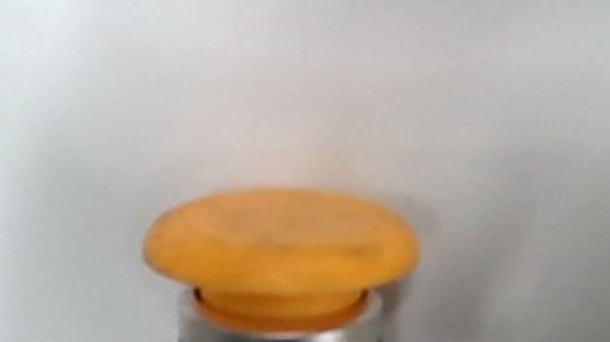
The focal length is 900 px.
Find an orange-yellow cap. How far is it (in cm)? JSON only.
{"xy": [271, 257], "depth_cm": 13.1}
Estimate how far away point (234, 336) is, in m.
0.129
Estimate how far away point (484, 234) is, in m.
0.151
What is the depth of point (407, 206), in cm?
15.0
